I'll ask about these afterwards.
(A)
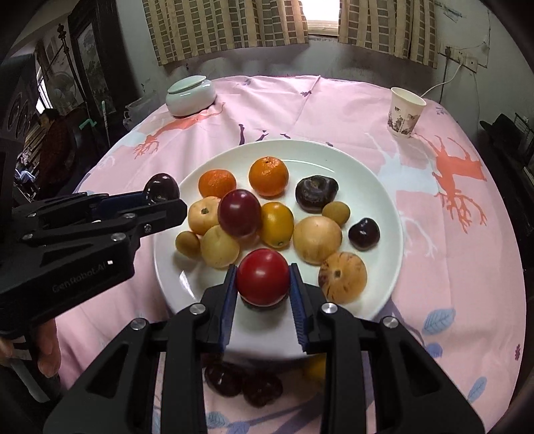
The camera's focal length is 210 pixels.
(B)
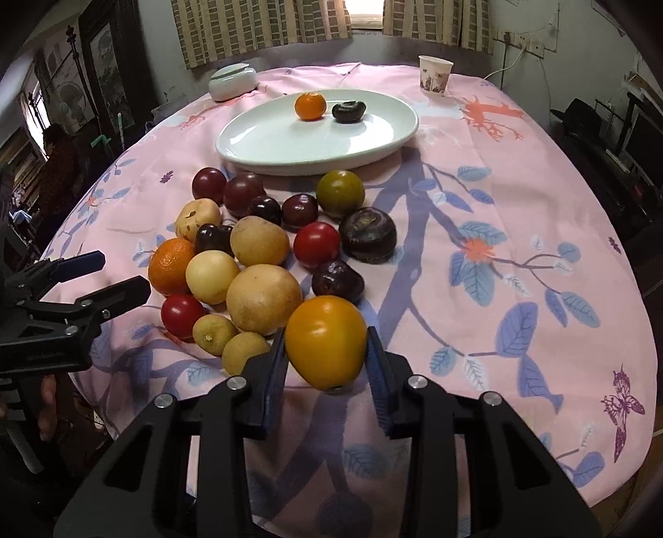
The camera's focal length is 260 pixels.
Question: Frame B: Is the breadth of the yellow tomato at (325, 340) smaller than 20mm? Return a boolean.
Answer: false

